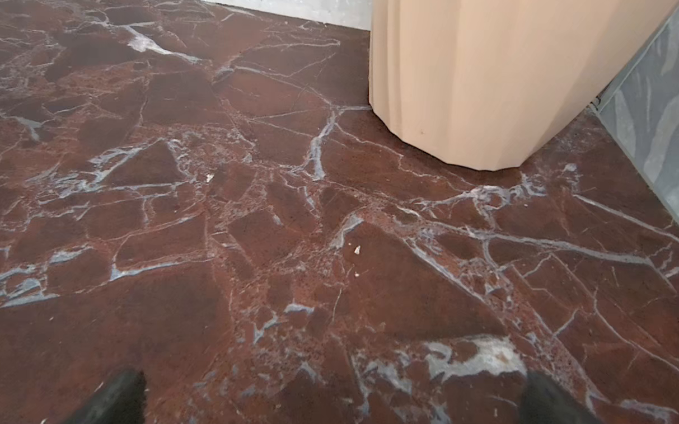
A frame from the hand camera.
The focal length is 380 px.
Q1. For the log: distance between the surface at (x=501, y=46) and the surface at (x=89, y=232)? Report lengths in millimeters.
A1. roughly 244 mm

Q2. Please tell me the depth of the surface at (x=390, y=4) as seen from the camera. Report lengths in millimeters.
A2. roughly 233 mm

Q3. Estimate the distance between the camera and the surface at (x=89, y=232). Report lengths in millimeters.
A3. roughly 201 mm

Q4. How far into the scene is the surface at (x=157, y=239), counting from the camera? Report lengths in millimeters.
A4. roughly 207 mm

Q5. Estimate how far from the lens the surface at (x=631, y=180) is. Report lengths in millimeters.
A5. roughly 319 mm

